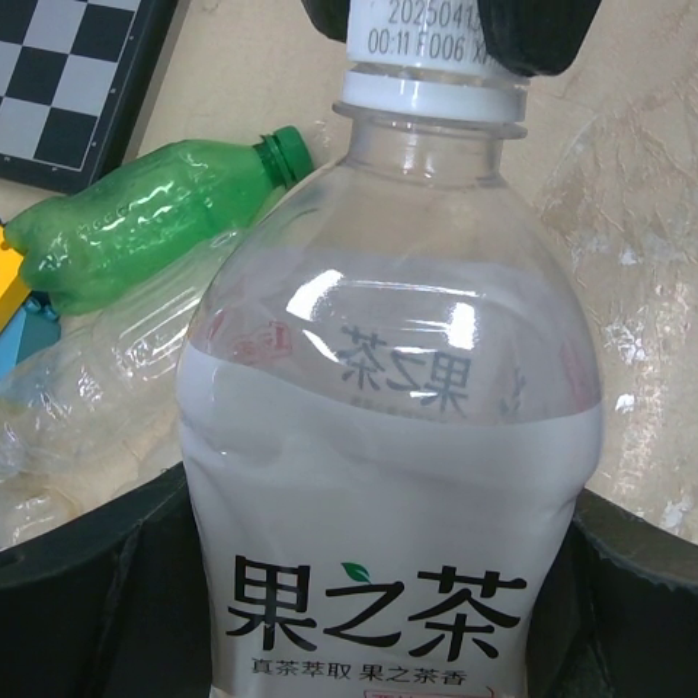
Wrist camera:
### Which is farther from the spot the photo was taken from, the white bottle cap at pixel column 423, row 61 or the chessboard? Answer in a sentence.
Of the white bottle cap at pixel column 423, row 61 and the chessboard, the more distant from the viewpoint is the chessboard.

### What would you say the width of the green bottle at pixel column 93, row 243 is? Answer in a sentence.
The breadth of the green bottle at pixel column 93, row 243 is about 5.3 cm.

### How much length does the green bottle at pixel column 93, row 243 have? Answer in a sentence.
The real-world length of the green bottle at pixel column 93, row 243 comes to approximately 16.0 cm.

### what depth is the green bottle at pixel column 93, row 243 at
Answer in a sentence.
The green bottle at pixel column 93, row 243 is at a depth of 28.7 cm.

